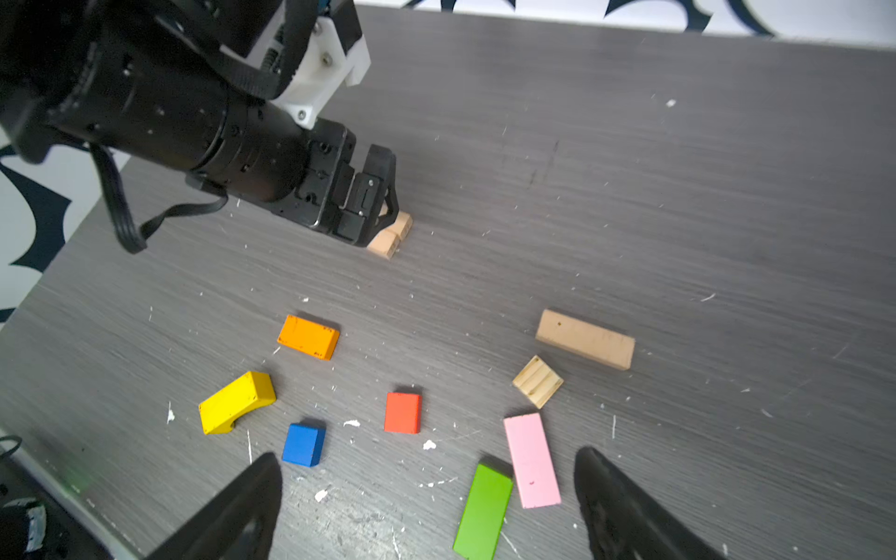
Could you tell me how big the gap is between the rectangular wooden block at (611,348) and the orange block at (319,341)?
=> 0.192 meters
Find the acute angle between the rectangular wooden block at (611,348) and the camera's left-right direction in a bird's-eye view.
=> 21°
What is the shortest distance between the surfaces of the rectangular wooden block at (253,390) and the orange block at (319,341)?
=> 0.030 meters
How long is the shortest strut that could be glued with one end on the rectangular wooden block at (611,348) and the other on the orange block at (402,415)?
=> 0.115 meters
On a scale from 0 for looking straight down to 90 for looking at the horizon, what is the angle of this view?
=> 23°
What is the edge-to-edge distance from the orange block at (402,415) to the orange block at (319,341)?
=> 0.071 meters
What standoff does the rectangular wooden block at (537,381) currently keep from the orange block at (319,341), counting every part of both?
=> 0.173 meters
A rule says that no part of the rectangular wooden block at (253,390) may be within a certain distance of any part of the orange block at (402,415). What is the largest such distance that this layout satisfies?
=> 0.115 meters
